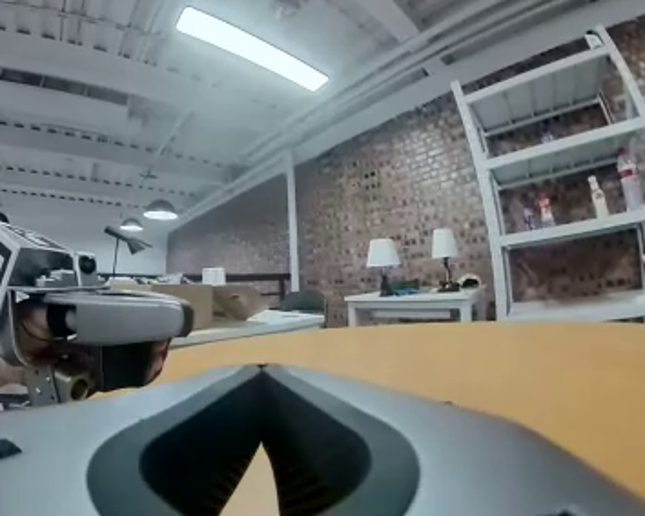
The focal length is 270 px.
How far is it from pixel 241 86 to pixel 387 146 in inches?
63.67

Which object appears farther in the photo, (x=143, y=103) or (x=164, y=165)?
(x=164, y=165)

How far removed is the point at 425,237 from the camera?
2.287 meters

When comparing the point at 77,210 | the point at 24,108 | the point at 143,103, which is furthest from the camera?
the point at 77,210

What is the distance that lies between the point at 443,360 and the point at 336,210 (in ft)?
8.248

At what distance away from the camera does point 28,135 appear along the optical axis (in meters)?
2.035

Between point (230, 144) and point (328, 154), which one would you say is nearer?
point (328, 154)

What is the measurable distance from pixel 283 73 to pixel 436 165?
1431mm

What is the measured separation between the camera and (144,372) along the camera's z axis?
0.198 metres

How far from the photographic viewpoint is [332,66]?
7.661ft

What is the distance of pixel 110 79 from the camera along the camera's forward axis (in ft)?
5.261

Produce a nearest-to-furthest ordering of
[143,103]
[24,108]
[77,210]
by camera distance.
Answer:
[24,108] → [143,103] → [77,210]

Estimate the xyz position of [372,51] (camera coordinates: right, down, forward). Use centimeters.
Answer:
(54.1, -189.4, 218.5)

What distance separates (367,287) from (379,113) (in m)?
1.677

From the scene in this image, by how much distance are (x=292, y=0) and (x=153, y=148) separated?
9.984 ft

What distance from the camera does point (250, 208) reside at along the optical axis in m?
3.885

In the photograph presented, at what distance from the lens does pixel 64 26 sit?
110.9 cm

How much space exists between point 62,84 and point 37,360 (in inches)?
131.36

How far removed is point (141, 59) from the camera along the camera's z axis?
68.19 inches

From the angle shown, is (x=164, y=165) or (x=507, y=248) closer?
(x=507, y=248)

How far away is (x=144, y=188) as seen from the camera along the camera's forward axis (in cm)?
418.8

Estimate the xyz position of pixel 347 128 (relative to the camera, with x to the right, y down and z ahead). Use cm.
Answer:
(29.4, -136.2, 275.3)

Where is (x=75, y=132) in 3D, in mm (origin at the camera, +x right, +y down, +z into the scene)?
(-3174, -1597, 2458)
